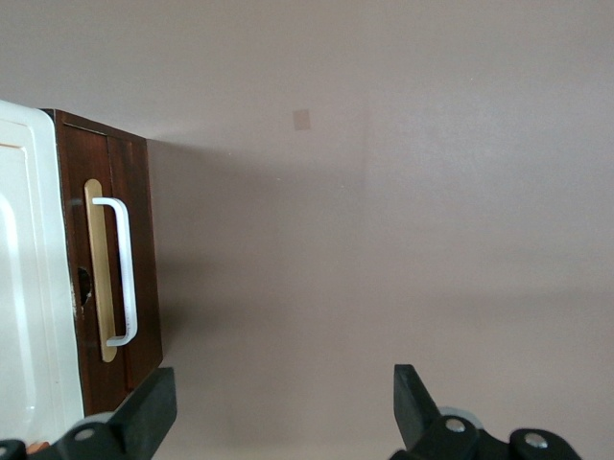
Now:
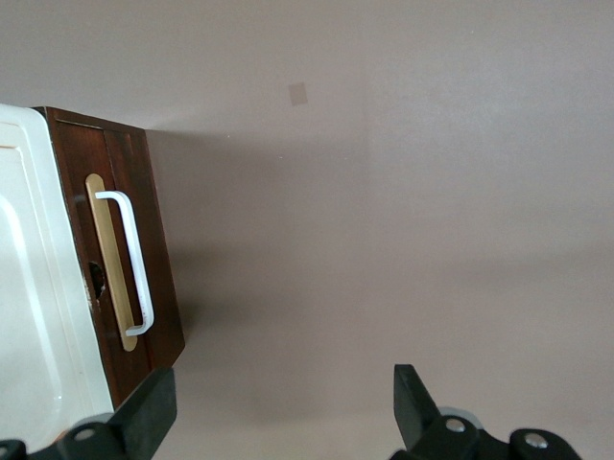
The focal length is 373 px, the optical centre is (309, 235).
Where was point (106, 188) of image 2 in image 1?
[103, 194]
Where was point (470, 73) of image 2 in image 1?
[467, 117]
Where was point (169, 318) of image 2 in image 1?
[150, 330]
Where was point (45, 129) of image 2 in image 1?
[52, 132]
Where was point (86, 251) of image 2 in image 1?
[77, 256]
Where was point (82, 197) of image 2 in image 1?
[80, 202]
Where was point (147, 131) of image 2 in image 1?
[148, 141]
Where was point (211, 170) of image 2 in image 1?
[209, 184]
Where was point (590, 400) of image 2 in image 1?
hidden
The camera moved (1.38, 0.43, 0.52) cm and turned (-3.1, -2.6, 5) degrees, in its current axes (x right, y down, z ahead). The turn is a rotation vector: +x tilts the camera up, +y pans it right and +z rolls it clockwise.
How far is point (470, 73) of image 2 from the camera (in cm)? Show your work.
In image 1: (467, 117)
Lens distortion: small
With the camera's turn undone = (467, 117) rotated by (3.1, 2.6, -5) degrees = (478, 77)
Shift in x = 478 − 470 = 8 px, too small to triangulate
Depth by eye ≈ 52.3 cm
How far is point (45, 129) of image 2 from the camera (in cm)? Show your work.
In image 1: (52, 132)
Lens distortion: small
With the camera's turn undone = (52, 132) rotated by (3.1, 2.6, -5) degrees = (64, 135)
Shift in x = 64 − 45 = 19 px
Pixels from centre = 64 − 309 = -245 px
Depth = (focal length × move right − pixels from centre × move ahead) / shift = (373 × 1.38 − (-245) × 0.52) / 19 = (514.74 − (-127.4)) / 19 = 642.14 / 19 = 33.8 cm
